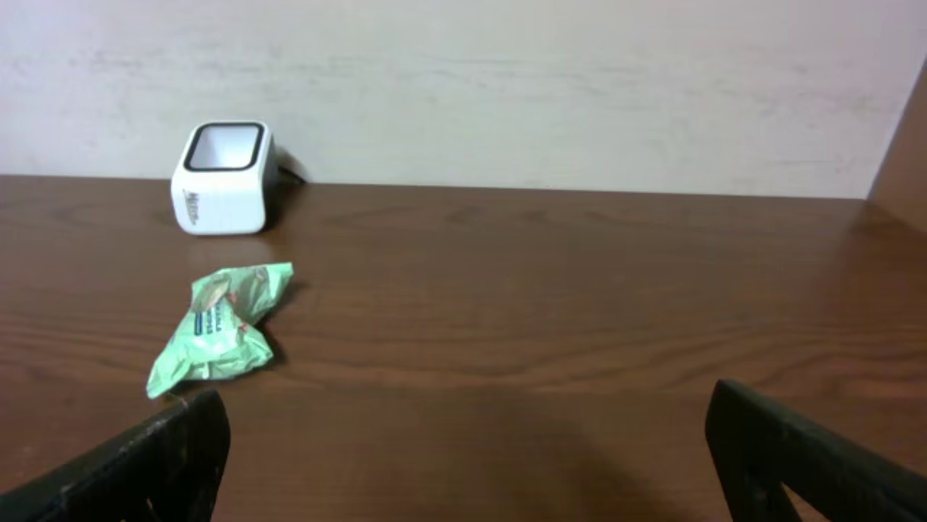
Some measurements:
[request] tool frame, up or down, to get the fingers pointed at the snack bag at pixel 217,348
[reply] down
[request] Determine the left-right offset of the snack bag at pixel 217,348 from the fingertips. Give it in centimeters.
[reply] 15.7 left
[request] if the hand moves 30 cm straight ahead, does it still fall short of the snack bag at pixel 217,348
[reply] No
